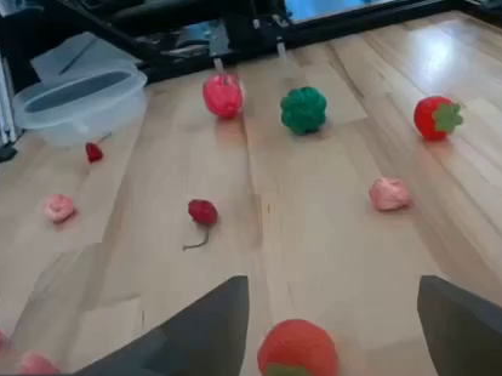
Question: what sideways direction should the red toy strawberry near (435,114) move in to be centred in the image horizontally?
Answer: left

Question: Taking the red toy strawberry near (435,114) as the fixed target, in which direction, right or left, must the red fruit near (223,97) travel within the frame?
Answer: right

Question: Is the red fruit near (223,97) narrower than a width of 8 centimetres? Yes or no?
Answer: Yes.

